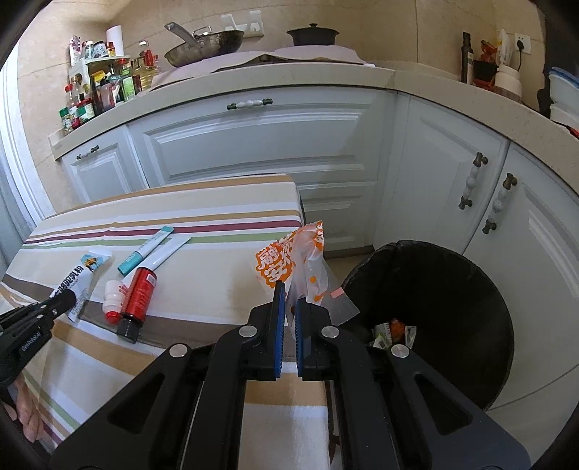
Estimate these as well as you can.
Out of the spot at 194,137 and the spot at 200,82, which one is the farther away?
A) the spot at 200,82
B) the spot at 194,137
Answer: B) the spot at 194,137
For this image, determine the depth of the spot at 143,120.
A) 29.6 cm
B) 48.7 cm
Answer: B) 48.7 cm
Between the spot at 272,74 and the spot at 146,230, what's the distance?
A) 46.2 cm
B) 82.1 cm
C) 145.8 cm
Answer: A) 46.2 cm
